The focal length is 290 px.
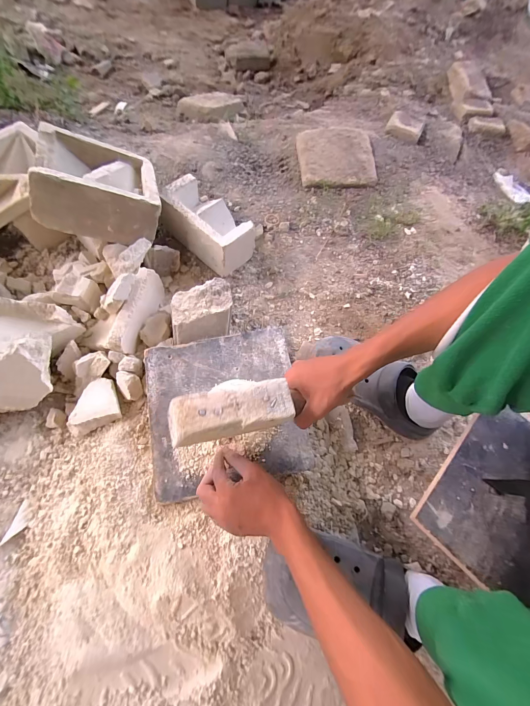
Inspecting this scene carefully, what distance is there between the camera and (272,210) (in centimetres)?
73.2

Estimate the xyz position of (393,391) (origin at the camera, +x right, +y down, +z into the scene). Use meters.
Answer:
(0.214, 0.065, 0.484)

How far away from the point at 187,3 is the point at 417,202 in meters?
1.823

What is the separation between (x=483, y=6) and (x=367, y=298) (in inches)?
62.97

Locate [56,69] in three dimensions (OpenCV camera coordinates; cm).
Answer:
(-84.9, -115.5, 117.9)

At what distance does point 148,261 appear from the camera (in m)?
0.588

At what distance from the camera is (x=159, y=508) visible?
1.371 feet

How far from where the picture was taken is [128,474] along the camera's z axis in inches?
16.99

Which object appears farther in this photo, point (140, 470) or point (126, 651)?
point (140, 470)

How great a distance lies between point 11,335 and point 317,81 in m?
1.534

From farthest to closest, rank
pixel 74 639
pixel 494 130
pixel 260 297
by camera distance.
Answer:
pixel 494 130
pixel 260 297
pixel 74 639

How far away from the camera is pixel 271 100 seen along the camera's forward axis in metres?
1.250

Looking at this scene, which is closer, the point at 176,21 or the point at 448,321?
the point at 448,321

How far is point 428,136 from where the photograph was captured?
2.853 ft

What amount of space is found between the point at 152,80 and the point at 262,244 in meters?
1.145

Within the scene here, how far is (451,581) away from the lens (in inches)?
18.35

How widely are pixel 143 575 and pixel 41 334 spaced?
1.278 feet

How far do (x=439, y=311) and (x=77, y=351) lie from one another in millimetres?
565

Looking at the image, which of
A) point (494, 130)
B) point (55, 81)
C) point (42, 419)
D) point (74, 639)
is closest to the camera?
point (74, 639)

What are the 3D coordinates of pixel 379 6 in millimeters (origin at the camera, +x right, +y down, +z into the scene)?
(470, -1423, 1190)

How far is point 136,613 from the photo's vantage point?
1.152ft

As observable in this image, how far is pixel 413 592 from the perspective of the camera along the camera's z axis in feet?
1.166

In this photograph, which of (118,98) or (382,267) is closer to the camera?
(382,267)
